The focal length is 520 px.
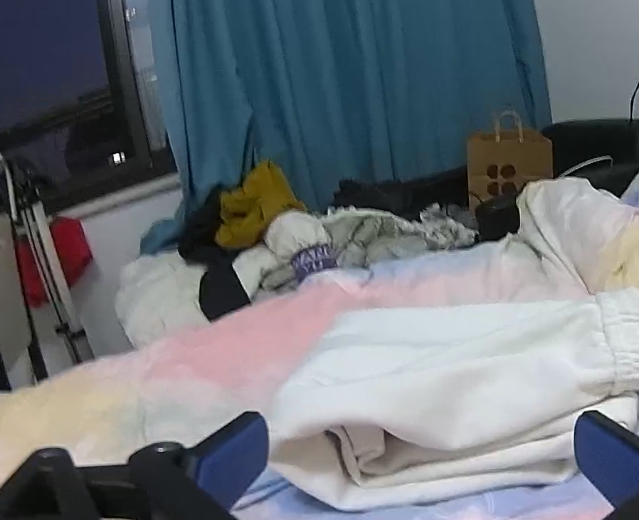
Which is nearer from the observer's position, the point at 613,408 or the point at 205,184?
the point at 613,408

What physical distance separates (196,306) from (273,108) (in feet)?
2.665

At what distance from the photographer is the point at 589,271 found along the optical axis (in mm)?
662

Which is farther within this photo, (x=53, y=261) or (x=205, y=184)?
(x=205, y=184)

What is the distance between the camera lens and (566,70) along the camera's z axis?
71.46 inches

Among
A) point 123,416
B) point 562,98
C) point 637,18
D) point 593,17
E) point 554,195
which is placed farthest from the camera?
point 562,98

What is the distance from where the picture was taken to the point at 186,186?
1.651m

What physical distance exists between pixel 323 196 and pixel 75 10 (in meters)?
1.262

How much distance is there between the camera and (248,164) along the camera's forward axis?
1.781 m

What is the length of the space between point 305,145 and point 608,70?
1.111 meters

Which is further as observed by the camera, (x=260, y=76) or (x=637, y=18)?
(x=260, y=76)

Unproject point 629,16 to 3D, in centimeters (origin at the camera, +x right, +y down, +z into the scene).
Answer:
(96.9, -82.8, 138.1)

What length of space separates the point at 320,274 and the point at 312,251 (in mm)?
504

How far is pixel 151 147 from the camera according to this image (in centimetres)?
190.6

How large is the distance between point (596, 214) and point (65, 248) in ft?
5.199

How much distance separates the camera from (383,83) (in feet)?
6.061

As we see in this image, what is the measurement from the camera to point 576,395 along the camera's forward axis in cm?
35.2

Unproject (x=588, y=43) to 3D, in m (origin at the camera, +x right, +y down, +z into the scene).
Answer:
(0.942, -0.813, 1.637)

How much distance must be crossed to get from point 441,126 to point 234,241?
963 mm

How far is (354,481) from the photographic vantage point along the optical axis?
1.377 feet

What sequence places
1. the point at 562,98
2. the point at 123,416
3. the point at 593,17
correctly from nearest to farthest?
the point at 123,416 → the point at 593,17 → the point at 562,98

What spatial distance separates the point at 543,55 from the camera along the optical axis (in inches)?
75.66

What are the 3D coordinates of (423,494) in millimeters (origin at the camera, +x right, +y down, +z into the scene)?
(77, 186, 386)
